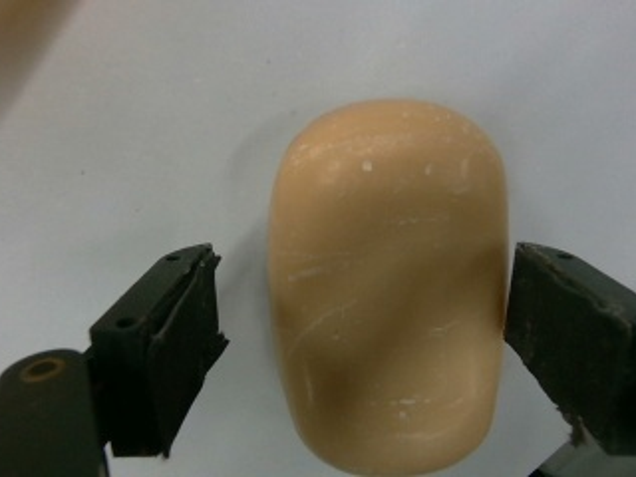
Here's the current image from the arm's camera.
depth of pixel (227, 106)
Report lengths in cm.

11.4

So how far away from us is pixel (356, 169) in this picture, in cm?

8.3

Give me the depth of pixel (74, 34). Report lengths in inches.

4.4

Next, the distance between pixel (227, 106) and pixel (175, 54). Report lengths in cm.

1.8

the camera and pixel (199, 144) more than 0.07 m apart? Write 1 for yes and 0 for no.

1

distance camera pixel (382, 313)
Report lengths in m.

0.088

